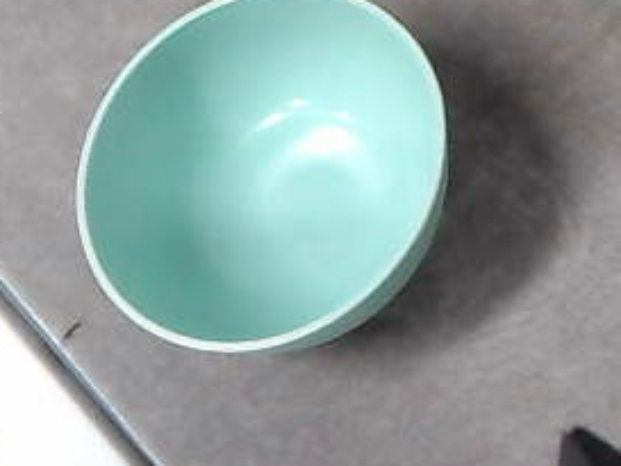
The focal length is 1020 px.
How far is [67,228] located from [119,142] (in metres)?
0.071

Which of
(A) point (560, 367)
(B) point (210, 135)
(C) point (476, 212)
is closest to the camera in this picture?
(A) point (560, 367)

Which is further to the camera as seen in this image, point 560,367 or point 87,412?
point 87,412

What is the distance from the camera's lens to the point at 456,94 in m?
0.356

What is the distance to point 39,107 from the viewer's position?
1.376 ft

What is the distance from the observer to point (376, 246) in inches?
13.40

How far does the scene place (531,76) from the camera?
1.142 ft

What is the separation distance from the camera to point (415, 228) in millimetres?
287

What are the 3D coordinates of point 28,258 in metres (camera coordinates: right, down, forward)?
(-0.110, 0.010, 0.396)

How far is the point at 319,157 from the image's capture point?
1.185 ft

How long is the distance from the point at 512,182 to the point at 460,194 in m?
0.017

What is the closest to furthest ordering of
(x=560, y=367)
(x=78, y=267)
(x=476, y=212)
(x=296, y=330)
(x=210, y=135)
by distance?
(x=296, y=330) < (x=560, y=367) < (x=476, y=212) < (x=210, y=135) < (x=78, y=267)

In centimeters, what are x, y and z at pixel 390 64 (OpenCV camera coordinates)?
(2.5, -5.3, 32.2)

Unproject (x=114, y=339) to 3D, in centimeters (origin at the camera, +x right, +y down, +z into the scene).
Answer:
(-7.1, 3.9, 37.1)

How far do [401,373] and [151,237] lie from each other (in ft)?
0.309

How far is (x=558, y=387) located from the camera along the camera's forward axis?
311 millimetres

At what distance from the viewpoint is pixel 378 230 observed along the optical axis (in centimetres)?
34.2

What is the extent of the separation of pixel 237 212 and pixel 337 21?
0.077 m

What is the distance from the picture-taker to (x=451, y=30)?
0.365 m

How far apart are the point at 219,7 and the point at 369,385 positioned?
5.23 inches

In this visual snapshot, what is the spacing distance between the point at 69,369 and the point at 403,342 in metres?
0.130

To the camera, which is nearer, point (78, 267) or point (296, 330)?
point (296, 330)

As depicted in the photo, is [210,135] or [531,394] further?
[210,135]
